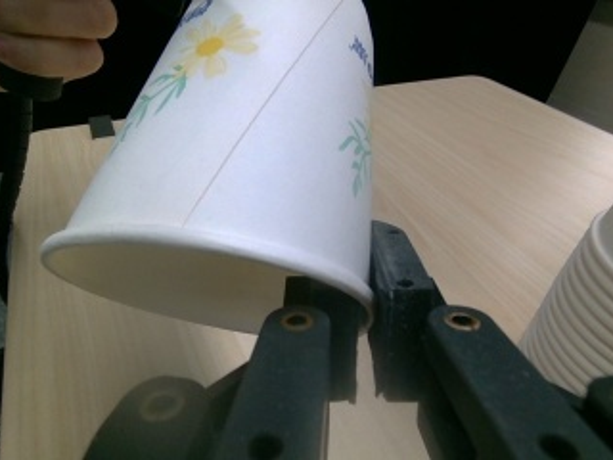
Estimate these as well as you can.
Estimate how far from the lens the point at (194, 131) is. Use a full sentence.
The point at (194, 131) has a depth from the camera of 3.1 in.
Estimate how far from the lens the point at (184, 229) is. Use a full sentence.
The point at (184, 229) has a depth from the camera of 2.7 in.
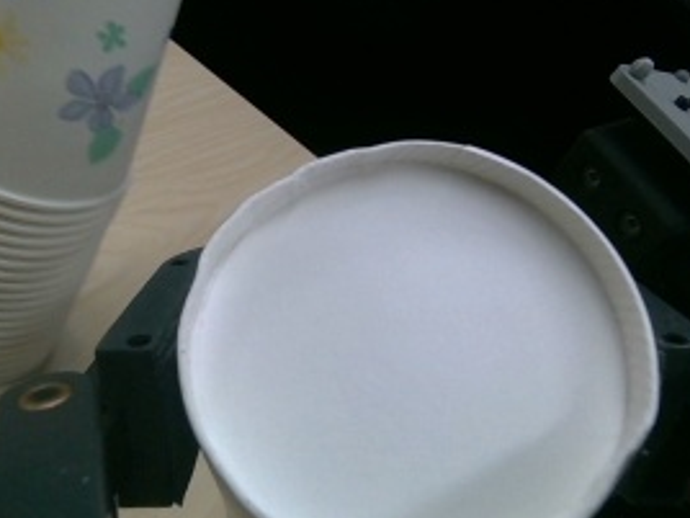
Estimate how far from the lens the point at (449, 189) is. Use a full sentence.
The point at (449, 189) has a depth from the camera of 3.4 in.
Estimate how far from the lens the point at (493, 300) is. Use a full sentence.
The point at (493, 300) has a depth from the camera of 3.1 in.
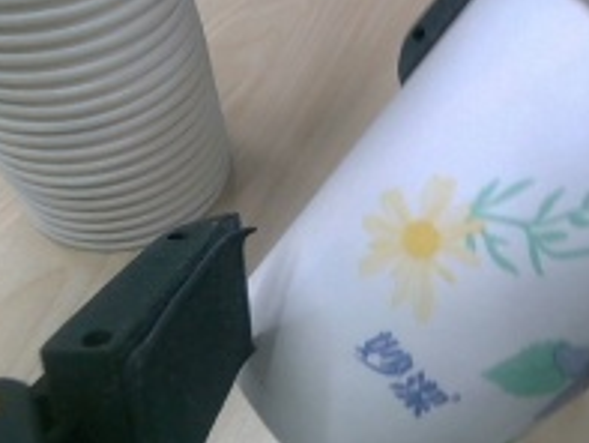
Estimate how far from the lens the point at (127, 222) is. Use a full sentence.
The point at (127, 222) has a depth from the camera of 8.7 in.
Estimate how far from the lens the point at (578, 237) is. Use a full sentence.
The point at (578, 237) has a depth from the camera of 3.2 in.
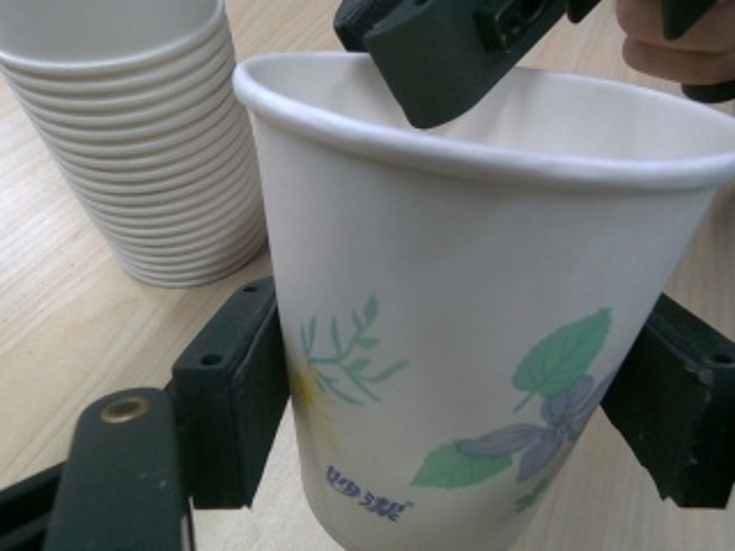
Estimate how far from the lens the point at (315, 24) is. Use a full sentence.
The point at (315, 24) has a depth from the camera of 15.0 in.
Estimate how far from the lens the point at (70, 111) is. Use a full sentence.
The point at (70, 111) has a depth from the camera of 6.1 in.
